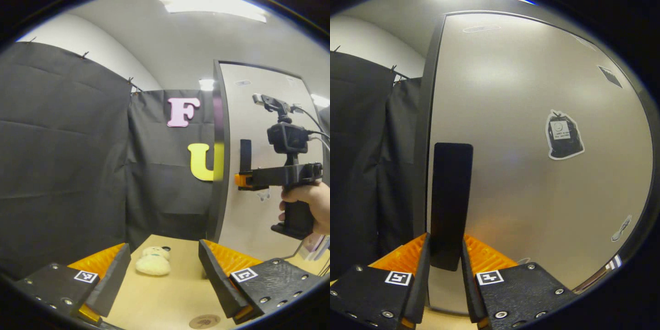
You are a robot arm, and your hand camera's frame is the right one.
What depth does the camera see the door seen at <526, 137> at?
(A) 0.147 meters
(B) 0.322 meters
(A) 0.147 meters
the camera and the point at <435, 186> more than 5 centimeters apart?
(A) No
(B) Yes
(B) Yes
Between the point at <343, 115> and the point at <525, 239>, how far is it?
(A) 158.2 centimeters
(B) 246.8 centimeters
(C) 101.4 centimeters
(C) 101.4 centimeters
